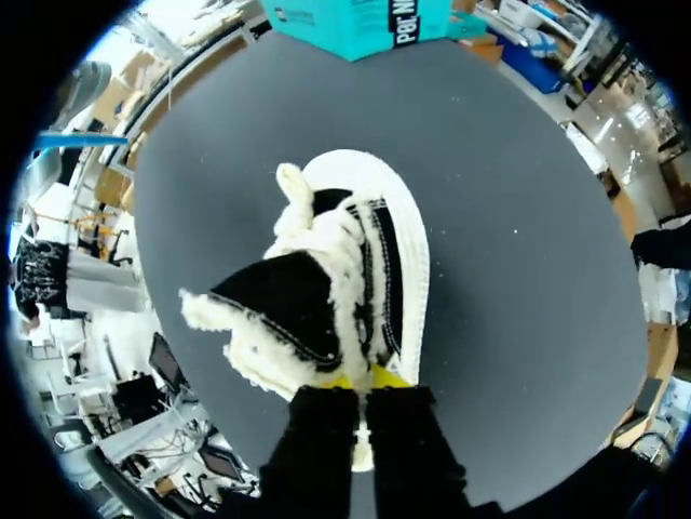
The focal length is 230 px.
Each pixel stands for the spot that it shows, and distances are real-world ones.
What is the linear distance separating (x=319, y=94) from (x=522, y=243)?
31.4cm

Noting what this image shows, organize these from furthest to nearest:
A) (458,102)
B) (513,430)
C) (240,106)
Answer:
(240,106) → (458,102) → (513,430)

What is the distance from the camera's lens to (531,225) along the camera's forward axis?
0.628 feet

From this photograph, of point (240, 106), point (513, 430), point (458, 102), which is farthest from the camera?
point (240, 106)

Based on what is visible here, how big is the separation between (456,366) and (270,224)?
0.24m

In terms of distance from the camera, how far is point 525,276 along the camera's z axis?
0.19 metres

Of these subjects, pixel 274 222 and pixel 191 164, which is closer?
pixel 274 222

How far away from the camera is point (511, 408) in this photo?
180 mm

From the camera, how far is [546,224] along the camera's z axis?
0.619 feet

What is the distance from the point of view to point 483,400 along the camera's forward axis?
18.6cm

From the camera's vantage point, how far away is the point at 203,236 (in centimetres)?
23.8

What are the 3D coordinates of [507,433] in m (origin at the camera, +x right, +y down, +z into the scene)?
(0.175, 0.185, 0.176)

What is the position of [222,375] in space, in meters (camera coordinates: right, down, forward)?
(-0.170, 0.123, 0.223)

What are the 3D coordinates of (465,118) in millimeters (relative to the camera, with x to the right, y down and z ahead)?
(131, -195, 208)

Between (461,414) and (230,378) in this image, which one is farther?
(230,378)

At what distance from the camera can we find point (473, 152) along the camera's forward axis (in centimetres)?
20.4

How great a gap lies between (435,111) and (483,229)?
0.16 metres

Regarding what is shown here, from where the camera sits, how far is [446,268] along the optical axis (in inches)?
7.90

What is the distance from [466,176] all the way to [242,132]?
11.87 inches

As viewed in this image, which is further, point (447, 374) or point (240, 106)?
point (240, 106)

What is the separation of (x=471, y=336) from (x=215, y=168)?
1.242 feet

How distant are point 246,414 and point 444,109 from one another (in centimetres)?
45.1

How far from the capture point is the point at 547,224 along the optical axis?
0.19 meters
